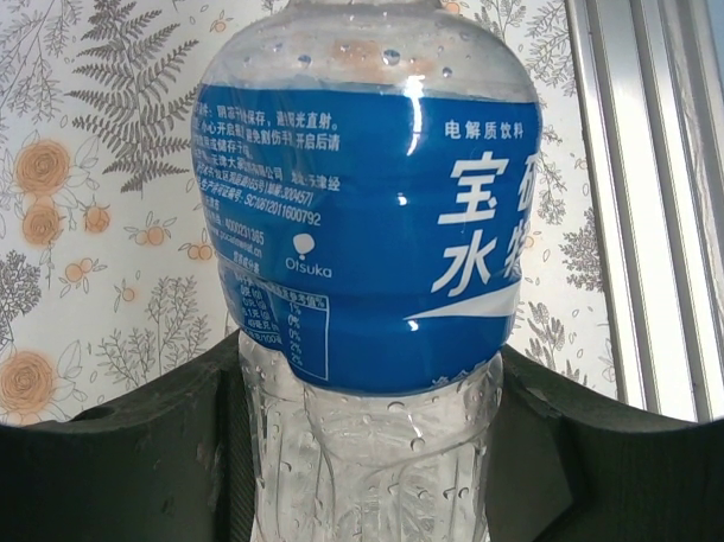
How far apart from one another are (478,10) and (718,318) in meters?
0.255

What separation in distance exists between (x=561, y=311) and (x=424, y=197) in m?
0.261

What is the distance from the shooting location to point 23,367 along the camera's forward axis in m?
0.306

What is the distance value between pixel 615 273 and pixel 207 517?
0.926 ft

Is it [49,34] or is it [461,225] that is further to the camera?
[49,34]

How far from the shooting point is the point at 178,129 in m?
0.320

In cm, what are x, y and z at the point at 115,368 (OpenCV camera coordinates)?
(-16.1, 6.3, 30.2)

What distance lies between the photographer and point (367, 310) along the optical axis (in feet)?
0.215

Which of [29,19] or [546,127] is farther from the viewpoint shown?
[29,19]

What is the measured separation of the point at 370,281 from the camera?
0.209 feet

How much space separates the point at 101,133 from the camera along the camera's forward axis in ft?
1.062

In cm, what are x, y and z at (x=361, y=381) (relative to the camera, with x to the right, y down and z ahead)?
(0.0, 1.7, 7.0)

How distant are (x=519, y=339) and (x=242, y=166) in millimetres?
257

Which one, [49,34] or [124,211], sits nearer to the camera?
[124,211]

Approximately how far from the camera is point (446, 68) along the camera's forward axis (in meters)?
0.060

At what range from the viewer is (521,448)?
8.5 centimetres

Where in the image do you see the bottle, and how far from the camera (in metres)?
(368, 210), 0.060 metres

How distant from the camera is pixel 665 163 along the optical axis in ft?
0.980
